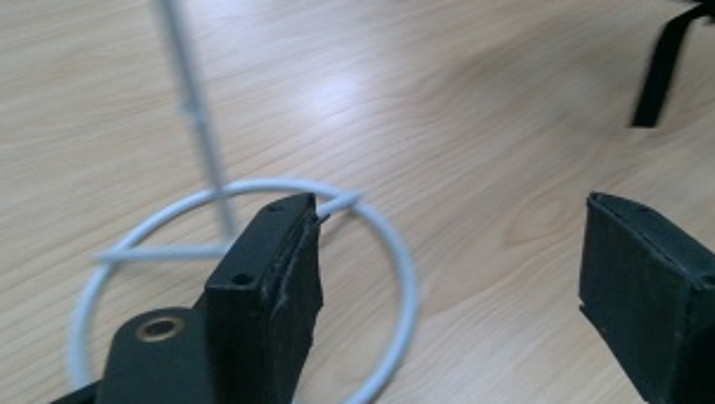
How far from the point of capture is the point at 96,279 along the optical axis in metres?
0.224

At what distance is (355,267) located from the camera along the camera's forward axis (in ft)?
0.746

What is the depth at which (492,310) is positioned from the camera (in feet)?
0.688

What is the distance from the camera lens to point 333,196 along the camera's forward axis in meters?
0.255

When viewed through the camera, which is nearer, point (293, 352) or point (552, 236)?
point (293, 352)

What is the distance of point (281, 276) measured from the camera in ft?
0.260

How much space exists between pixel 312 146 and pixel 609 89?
0.194 meters

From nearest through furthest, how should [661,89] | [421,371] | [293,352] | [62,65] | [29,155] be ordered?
1. [293,352]
2. [421,371]
3. [661,89]
4. [29,155]
5. [62,65]

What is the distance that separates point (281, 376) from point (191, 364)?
0.058 ft

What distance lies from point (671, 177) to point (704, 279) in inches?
9.05

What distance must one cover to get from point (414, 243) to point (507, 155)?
0.269 feet

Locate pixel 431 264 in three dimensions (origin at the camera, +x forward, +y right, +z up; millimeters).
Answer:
(227, 33, -28)

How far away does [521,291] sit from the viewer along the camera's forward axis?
0.709ft

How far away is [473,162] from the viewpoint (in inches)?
10.79

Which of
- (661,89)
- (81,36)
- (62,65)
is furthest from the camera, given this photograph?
(81,36)

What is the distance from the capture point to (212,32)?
0.379m

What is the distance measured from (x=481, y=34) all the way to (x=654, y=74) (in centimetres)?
13.7

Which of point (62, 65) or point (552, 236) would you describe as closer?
point (552, 236)

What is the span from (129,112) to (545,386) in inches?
10.53

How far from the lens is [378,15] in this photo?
0.394 metres

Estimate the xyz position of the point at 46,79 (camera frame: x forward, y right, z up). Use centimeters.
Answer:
(33.8, -19.6, 7.7)

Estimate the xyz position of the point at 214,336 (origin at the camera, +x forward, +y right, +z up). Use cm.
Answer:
(7.3, -2.0, -1.9)

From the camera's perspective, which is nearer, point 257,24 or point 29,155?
point 29,155
